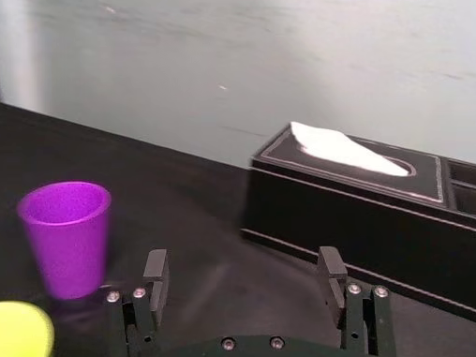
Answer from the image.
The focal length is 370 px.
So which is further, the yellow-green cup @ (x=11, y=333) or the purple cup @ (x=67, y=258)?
I'd go with the purple cup.
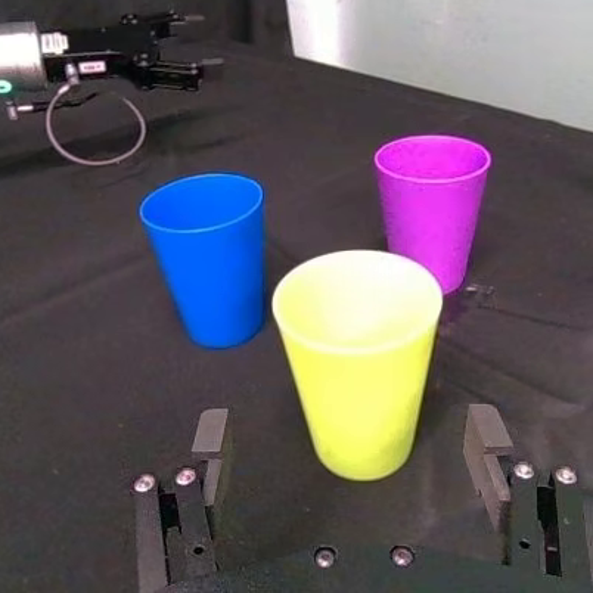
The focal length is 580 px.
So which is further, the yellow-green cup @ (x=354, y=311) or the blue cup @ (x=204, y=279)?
I'd go with the blue cup.
